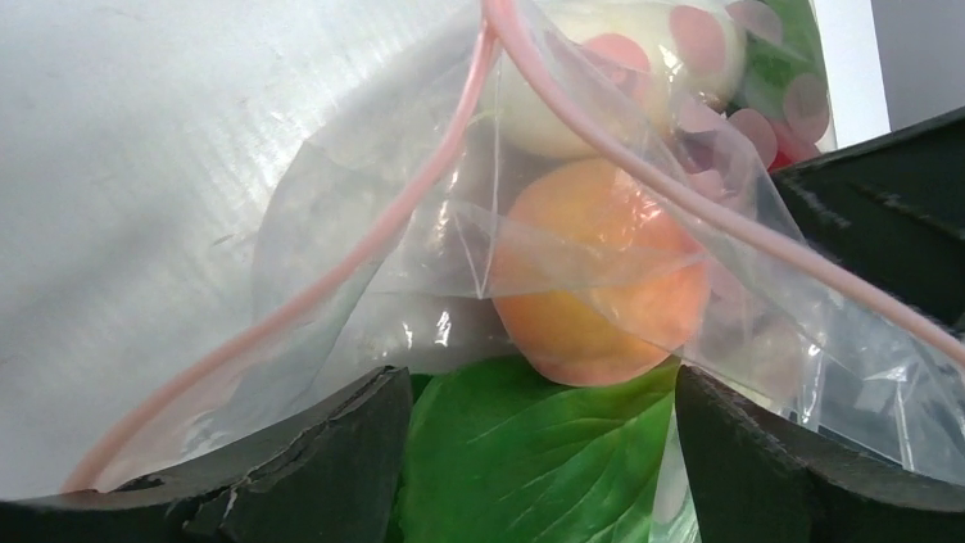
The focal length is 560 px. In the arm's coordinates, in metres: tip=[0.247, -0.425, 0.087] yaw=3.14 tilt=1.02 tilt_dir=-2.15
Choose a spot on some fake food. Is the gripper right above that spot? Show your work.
Fake food: at (598, 286)
Spot straight below the gripper: (426, 357)
Error right in the image ≈ 0.026 m
Error up in the image ≈ 0.025 m
Image right, in the arm's axes = (cos(yaw), sin(yaw)) = (cos(3.14), sin(3.14)) = (-1.000, 0.002)
Image up, in the arm's axes = (-sin(yaw), cos(yaw)) = (-0.002, -1.000)
Move = error right * image right + error up * image up = 0.026 * (-1.000, 0.002) + 0.025 * (-0.002, -1.000) = (-0.026, -0.025) m
Target = tip + move = (0.247, -0.425) + (-0.026, -0.025) = (0.221, -0.450) m
Length of the move = sqrt((-0.026)^2 + (-0.025)^2) = 0.036 m
Lined up (within 0.02 m)? 0.036 >= 0.02, so no
